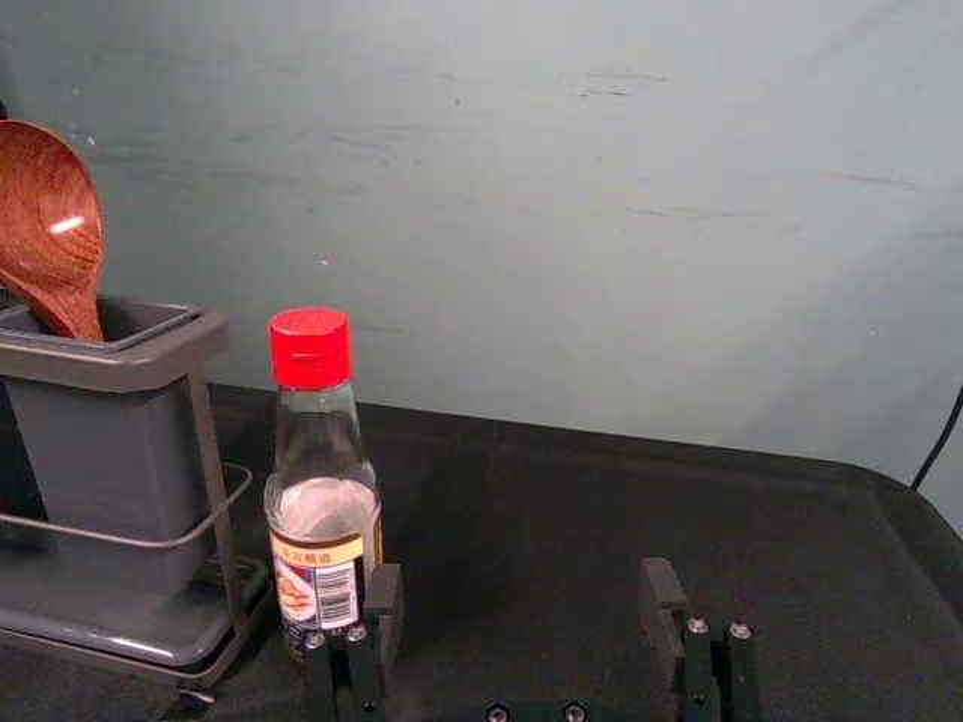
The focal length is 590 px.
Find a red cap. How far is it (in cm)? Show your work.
Pixel: (309, 337)
Opposite edges: (308, 308), (312, 388)
Apparent size = √((312 - 308)² + (388 - 308)²) = 80 px
Physical size ≈ 3.1 cm
Depth = focal length · physical size / apparent size = 590 · 3.1 / 80 = 22.9 cm
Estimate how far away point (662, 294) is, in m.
0.769
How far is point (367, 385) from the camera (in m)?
0.897
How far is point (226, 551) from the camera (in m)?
0.270
